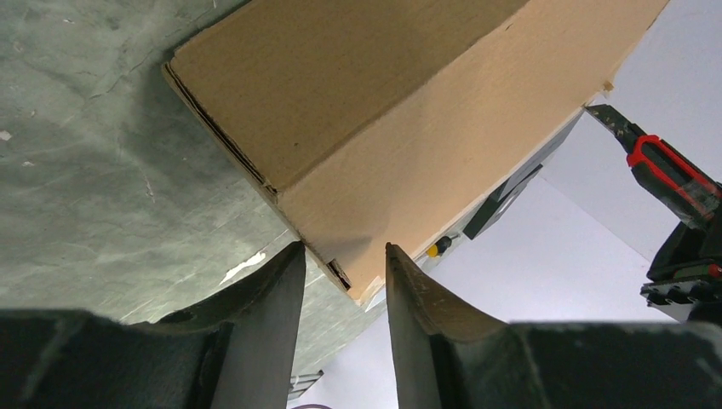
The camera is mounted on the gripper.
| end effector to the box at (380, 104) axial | 0.7 cm |
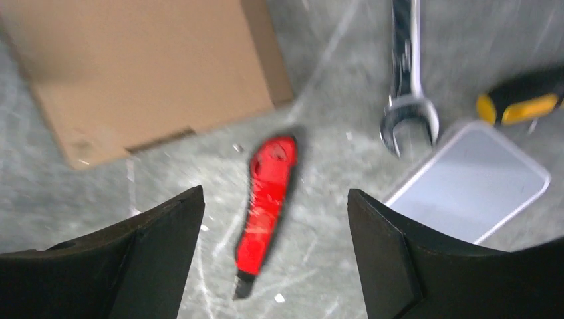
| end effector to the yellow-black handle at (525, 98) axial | 6.2 cm |
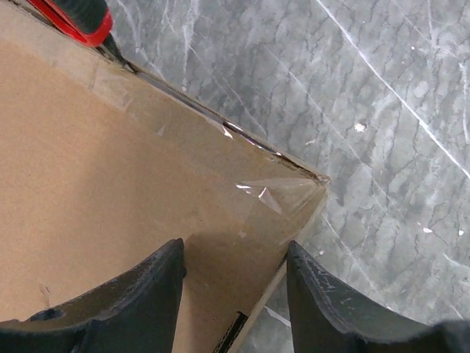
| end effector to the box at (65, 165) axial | 3.2 cm |
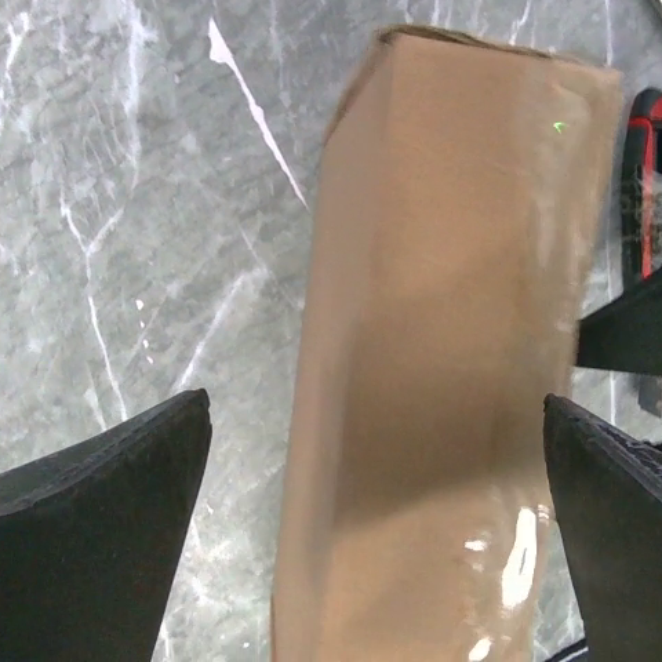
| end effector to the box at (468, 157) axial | 4.9 cm |
